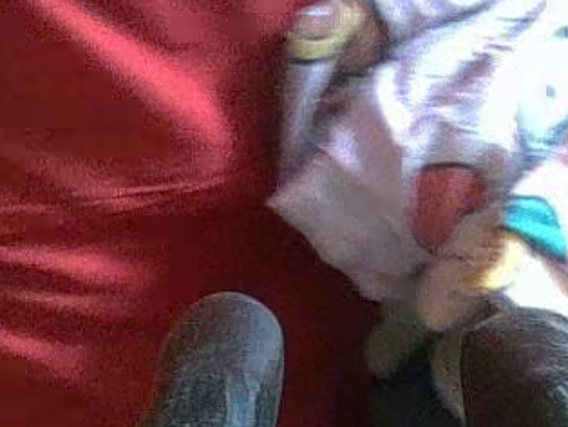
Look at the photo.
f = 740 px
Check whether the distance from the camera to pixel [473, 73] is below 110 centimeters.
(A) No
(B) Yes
B
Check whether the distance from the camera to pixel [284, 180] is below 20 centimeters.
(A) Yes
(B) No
B
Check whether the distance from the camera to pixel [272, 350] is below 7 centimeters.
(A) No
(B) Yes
A
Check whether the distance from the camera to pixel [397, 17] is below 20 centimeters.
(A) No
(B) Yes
A
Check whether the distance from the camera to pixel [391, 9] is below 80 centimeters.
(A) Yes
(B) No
A
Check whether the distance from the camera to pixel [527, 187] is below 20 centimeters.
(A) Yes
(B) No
B
